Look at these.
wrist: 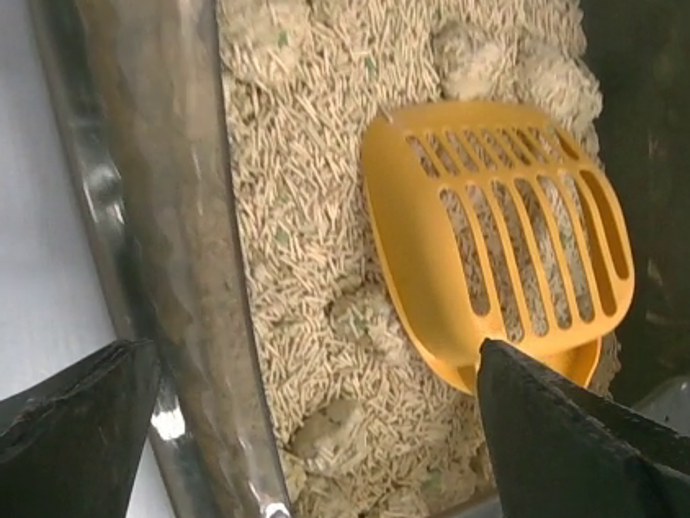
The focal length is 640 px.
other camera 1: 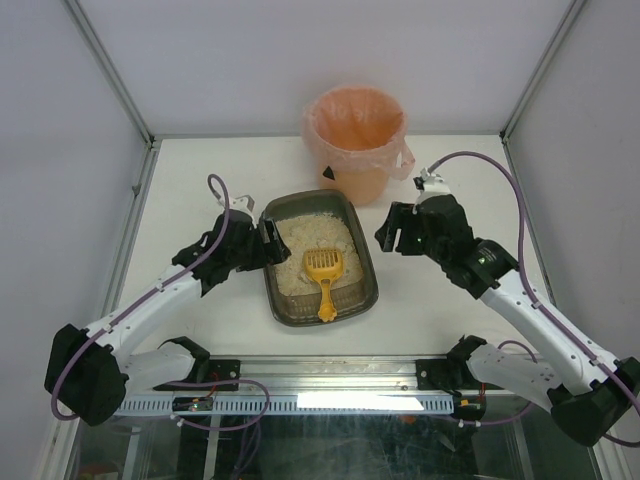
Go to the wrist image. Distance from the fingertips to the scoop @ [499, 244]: 103 mm.
